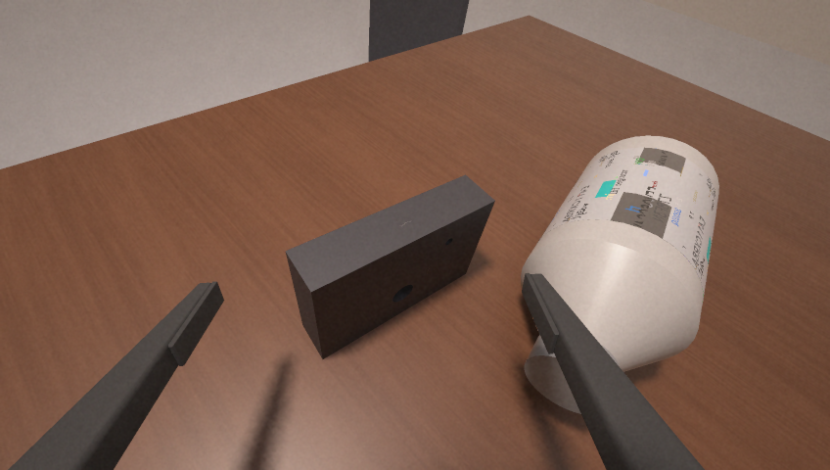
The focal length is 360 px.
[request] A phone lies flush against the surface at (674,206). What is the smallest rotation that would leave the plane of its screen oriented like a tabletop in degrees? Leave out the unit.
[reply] 8
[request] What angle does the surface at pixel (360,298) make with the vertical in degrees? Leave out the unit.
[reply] 0
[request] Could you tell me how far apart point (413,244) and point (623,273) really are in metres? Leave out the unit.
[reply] 0.077
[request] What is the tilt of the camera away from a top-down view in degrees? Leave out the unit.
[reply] 41
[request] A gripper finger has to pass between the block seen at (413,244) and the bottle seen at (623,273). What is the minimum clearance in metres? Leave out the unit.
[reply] 0.024
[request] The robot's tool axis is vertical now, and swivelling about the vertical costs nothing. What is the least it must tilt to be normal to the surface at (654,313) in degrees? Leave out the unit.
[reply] 46
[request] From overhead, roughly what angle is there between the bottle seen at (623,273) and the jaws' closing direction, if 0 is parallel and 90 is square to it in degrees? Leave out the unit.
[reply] 53
